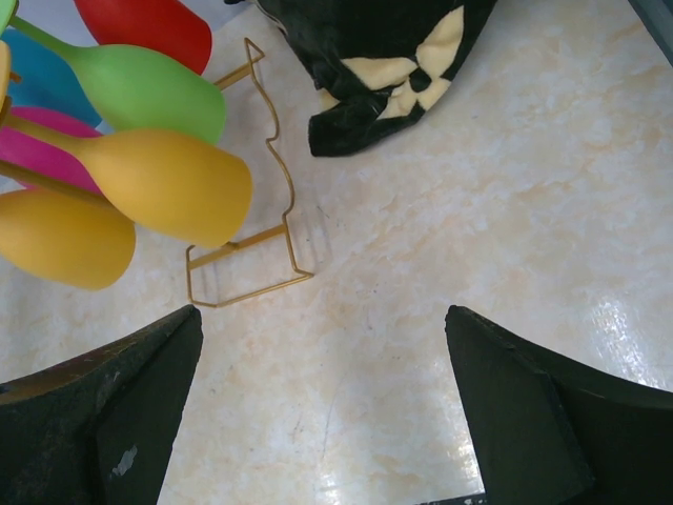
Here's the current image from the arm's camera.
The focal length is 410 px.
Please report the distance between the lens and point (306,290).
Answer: About 49.9 cm
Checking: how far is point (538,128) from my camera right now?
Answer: About 41.6 cm
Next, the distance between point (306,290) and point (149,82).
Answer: About 27.8 cm
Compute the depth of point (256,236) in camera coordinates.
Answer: About 49.2 cm
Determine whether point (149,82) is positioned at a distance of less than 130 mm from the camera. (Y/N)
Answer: N
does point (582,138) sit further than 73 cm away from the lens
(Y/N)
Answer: N
